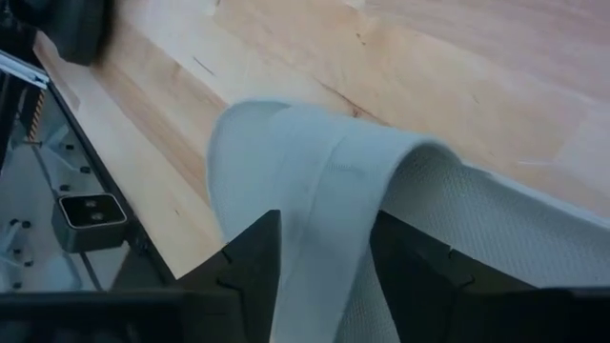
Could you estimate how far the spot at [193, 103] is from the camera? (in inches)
about 9.8in

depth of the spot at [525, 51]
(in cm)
about 12.4cm

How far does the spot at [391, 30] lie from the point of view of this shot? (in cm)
about 15.8cm

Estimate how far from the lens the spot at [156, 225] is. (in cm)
about 26.6cm

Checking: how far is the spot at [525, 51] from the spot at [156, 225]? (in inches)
about 10.8in

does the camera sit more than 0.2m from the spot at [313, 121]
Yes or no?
no

